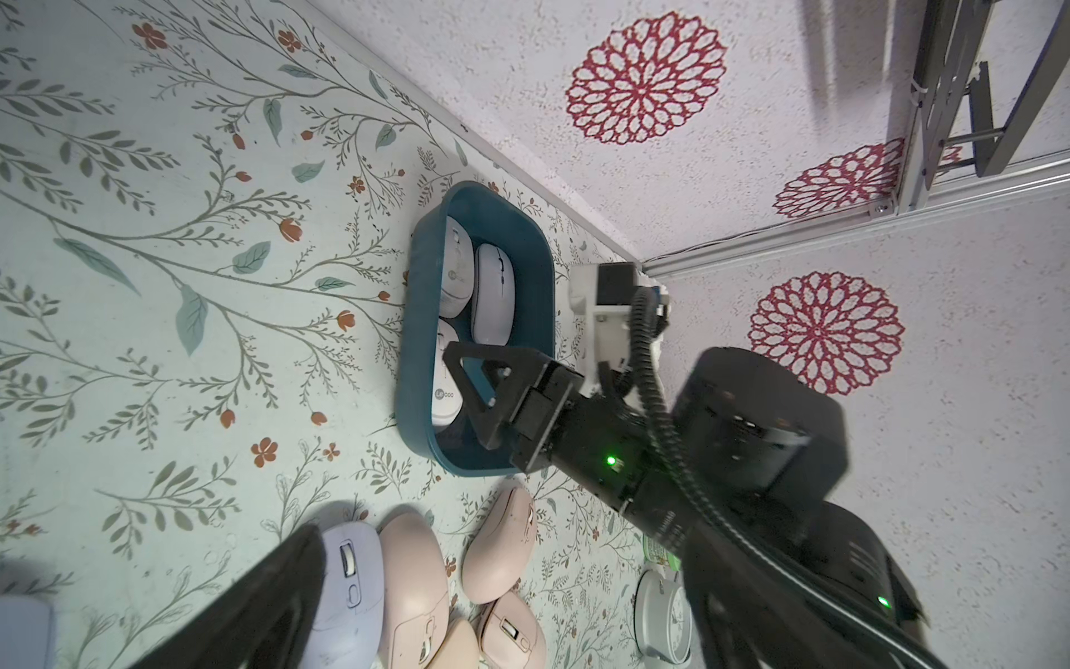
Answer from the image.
Compute the position of the pale mouse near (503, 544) relative to the camera in mm. Axis convention: x right, y down, z forward.
Answer: [-5, 194, 362]
